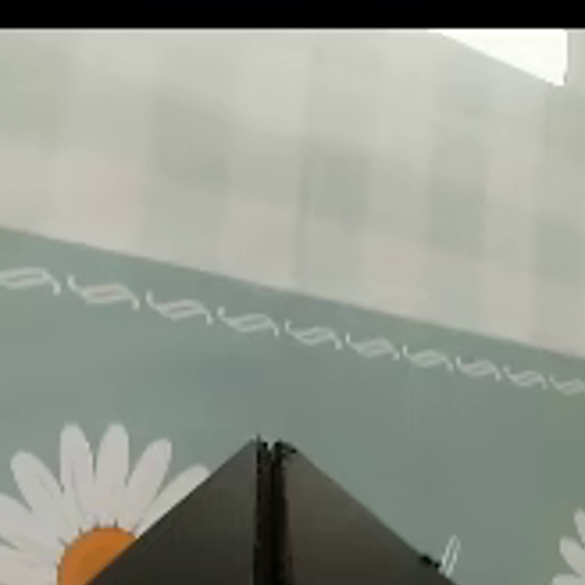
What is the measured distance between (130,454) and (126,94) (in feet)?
0.506

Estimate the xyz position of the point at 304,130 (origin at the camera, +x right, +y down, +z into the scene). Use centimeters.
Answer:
(0.6, -7.8, 41.8)

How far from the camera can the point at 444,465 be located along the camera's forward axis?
0.433m

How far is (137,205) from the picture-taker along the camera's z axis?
370mm

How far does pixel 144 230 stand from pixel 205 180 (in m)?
0.038

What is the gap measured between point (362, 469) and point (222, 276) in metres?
0.115

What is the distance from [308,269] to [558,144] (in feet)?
0.628

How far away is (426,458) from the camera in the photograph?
428 millimetres

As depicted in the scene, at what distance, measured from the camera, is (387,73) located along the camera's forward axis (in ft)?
1.473

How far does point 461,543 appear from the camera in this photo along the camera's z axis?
1.416 feet

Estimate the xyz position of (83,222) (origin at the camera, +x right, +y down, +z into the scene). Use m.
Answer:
(-0.086, -0.029, 0.357)

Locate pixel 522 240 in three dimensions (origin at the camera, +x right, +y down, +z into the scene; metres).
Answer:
(0.129, -0.029, 0.482)

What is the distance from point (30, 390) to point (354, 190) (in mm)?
186

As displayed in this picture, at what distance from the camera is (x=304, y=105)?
16.55 inches

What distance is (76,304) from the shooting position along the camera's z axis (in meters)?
0.350

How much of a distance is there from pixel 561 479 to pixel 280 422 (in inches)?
7.21

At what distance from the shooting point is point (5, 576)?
0.317 m

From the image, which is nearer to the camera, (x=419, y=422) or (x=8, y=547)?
(x=8, y=547)

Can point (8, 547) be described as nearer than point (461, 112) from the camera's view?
Yes

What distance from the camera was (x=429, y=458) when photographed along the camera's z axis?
43.0 cm
